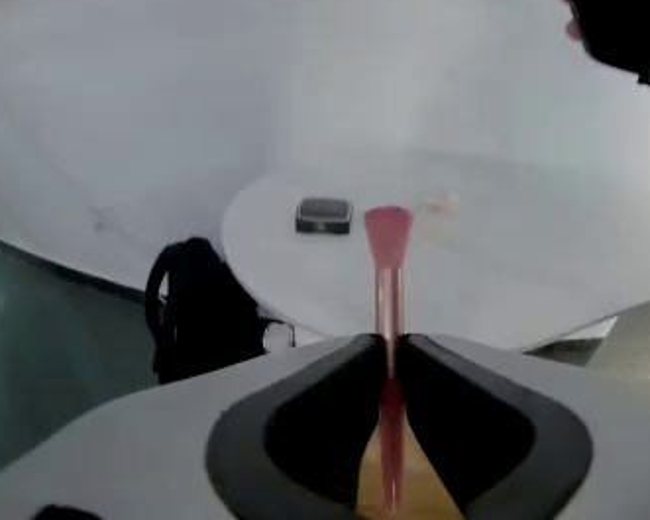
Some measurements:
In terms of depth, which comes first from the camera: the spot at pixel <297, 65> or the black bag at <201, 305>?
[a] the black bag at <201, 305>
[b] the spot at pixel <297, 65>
[b]
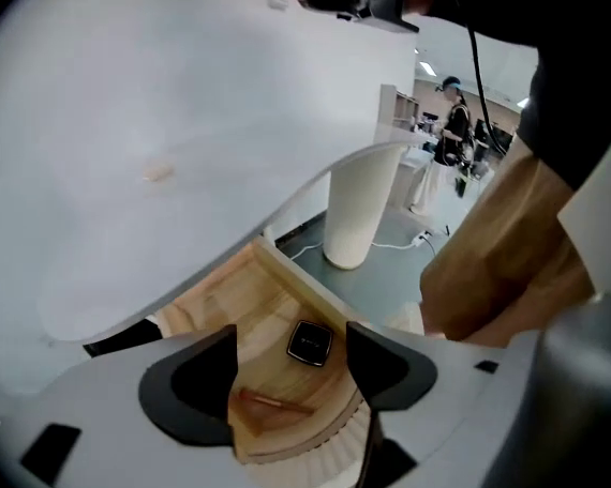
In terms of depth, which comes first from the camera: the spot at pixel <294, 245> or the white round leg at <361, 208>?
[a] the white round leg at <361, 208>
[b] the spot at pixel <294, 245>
[a]
